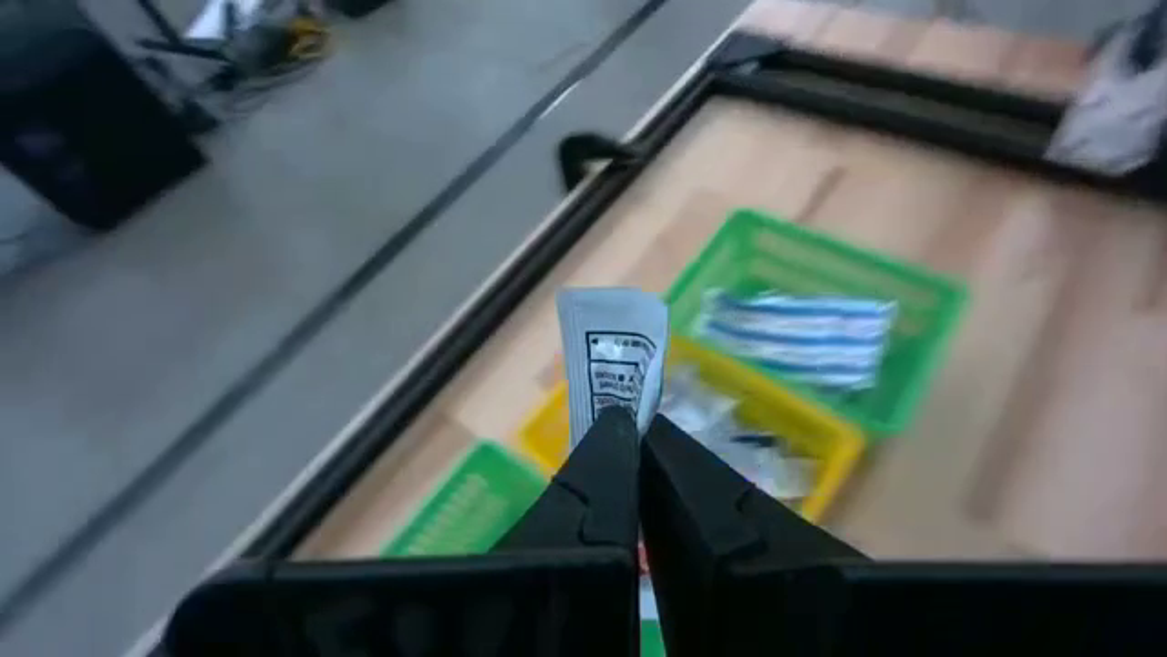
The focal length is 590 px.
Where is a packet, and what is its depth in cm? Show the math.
Pixel: (613, 318)
Endpoints: (566, 368), (664, 359)
Size in pixels = √((664 − 566)² + (368 − 359)²) = 98 px
Real size ≈ 1.9 cm
Distance = focal length × real size / size in pixels = 590 × 1.9 / 98 = 11.4 cm
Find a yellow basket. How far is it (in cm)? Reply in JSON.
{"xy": [821, 437], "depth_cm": 31.9}
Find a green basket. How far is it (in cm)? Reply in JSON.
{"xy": [763, 254], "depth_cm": 41.2}
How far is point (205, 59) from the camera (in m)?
2.50
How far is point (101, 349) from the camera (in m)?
1.82
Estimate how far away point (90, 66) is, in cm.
192.7
